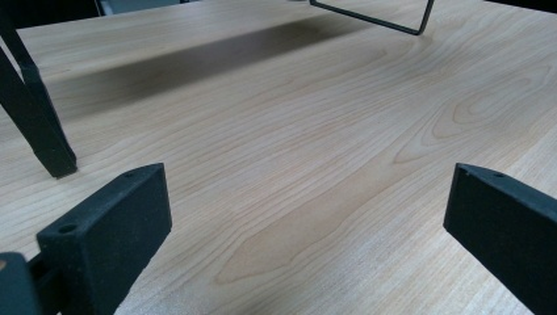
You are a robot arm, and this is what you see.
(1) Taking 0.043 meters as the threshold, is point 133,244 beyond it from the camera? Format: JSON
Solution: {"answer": true}
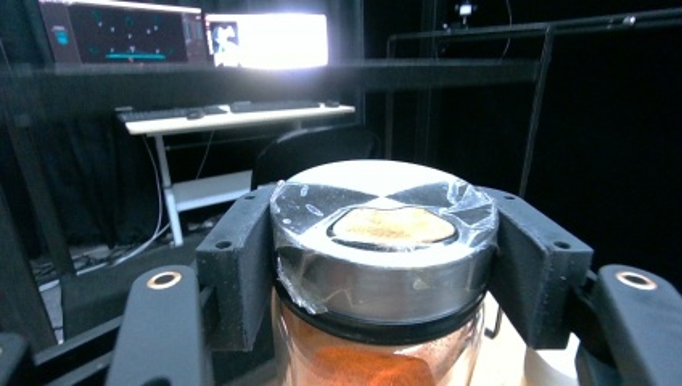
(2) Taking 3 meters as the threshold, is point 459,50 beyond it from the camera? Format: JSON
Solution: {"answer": false}
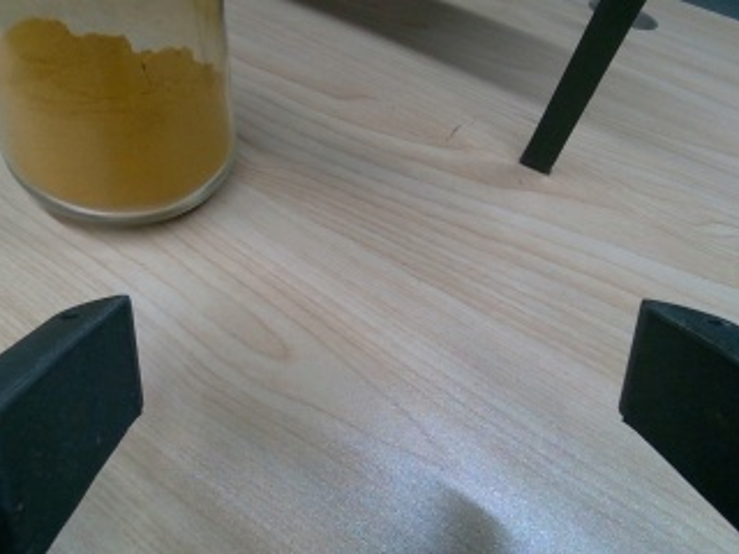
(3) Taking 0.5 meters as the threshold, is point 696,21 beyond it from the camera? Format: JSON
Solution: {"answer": false}
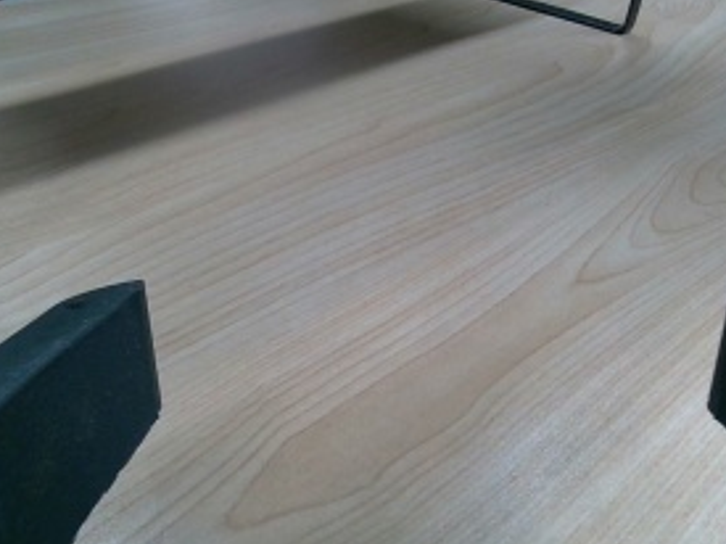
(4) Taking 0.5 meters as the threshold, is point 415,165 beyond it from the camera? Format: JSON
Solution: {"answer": false}
